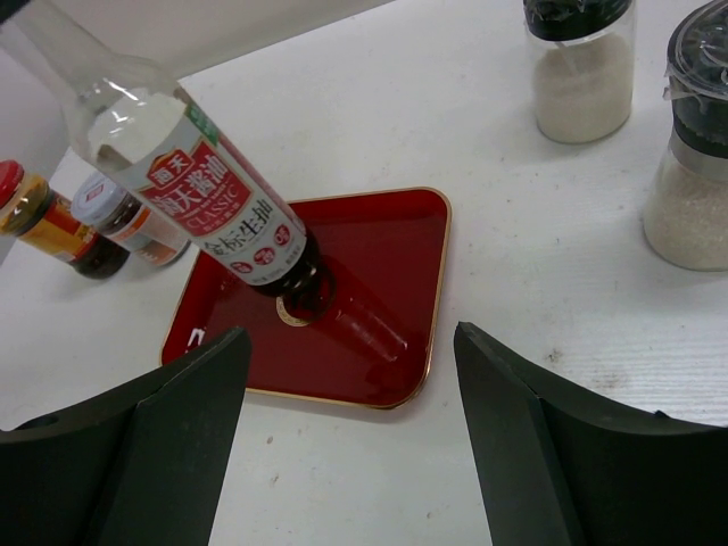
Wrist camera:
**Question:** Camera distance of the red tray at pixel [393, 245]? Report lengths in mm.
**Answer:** Looks like 348 mm.

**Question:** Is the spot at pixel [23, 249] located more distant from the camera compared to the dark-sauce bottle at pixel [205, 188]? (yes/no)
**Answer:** yes

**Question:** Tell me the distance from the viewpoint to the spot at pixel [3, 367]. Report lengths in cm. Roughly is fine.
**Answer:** Around 50 cm.

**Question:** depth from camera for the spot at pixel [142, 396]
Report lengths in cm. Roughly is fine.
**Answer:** Estimated at 9 cm.

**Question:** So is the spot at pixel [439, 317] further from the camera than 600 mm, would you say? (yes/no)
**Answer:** no

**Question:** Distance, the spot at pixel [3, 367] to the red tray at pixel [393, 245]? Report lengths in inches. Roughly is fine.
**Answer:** approx 19 in

